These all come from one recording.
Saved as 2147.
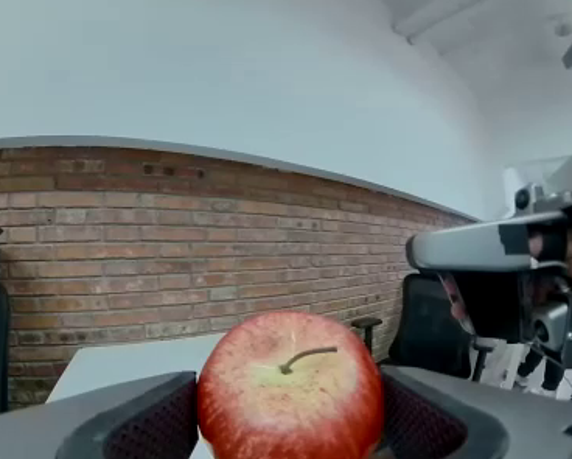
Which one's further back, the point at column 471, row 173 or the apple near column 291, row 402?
The point at column 471, row 173.
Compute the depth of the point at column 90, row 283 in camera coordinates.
638 mm.
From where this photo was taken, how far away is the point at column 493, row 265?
109 mm.
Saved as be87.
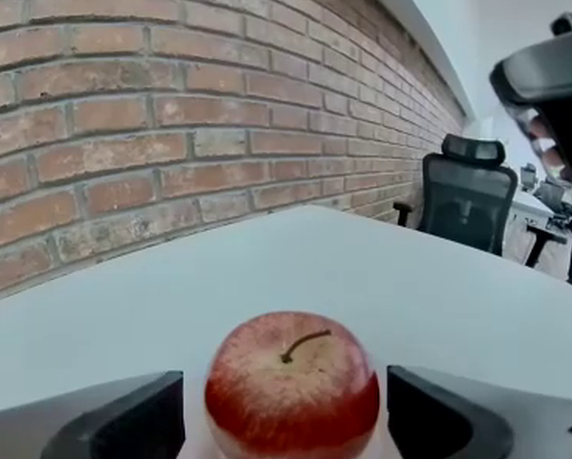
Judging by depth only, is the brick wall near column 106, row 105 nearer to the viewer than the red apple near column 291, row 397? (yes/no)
No.
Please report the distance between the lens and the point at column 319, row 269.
298 mm.
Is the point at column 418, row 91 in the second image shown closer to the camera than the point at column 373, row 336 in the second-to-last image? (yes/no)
Yes.
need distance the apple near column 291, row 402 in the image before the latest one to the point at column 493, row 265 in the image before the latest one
136 mm.
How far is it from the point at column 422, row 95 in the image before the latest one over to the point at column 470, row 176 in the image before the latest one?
1025 mm.
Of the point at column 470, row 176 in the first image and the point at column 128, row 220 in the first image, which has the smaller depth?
The point at column 128, row 220 in the first image.
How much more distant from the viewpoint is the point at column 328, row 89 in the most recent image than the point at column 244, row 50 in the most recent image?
184 mm.
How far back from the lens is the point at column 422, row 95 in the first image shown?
1525 mm.
